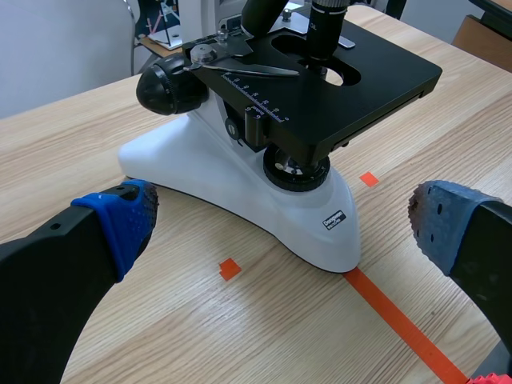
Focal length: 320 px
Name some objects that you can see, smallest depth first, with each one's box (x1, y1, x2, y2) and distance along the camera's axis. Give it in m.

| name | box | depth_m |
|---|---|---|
| black and white microscope | [119, 0, 442, 273] | 0.199 |
| orange tape | [343, 267, 468, 384] | 0.270 |
| orange tape | [219, 258, 242, 281] | 0.322 |
| orange tape | [360, 172, 379, 187] | 0.404 |

